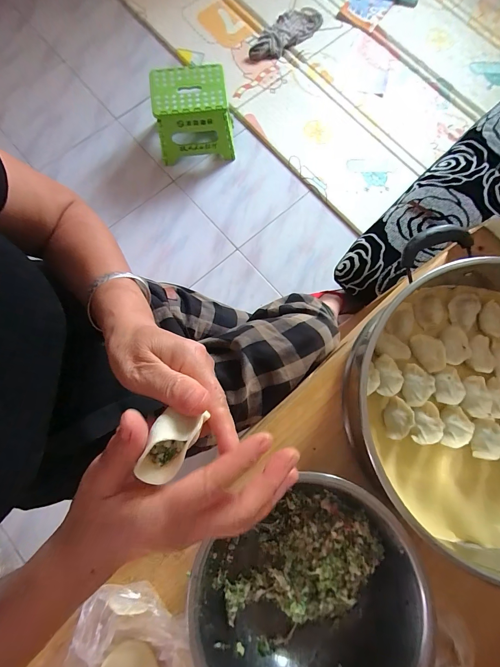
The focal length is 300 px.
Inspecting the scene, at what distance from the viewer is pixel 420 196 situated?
78.5 cm

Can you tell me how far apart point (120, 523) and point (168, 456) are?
0.046 metres

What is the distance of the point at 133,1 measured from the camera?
1.302 meters

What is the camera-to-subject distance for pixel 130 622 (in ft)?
1.036

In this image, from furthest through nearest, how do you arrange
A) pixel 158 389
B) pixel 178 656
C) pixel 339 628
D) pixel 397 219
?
pixel 397 219, pixel 339 628, pixel 178 656, pixel 158 389

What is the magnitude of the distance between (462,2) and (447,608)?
2024mm

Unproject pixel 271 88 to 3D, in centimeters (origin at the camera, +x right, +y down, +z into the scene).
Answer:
(9.1, -104.8, 126.2)

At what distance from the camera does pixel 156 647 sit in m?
0.330

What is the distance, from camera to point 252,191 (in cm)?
118.3

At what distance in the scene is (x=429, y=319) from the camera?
41.5 centimetres

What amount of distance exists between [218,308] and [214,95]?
923mm

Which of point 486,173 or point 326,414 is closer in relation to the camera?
point 326,414

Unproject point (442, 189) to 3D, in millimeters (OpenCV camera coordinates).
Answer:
(495, -371, 773)

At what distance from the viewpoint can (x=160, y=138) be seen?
1.109 meters

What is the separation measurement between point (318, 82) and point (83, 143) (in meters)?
1.068

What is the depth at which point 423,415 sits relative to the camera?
0.377 m

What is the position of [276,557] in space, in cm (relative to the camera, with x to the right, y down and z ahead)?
(3.0, 25.9, 35.3)

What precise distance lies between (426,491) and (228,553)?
0.250 meters

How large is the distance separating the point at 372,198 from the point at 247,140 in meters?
0.563

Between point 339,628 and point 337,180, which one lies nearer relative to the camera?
point 339,628

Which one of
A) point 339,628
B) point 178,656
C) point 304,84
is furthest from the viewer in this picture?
point 304,84

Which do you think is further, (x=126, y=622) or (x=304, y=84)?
(x=304, y=84)

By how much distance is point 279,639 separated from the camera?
340 mm
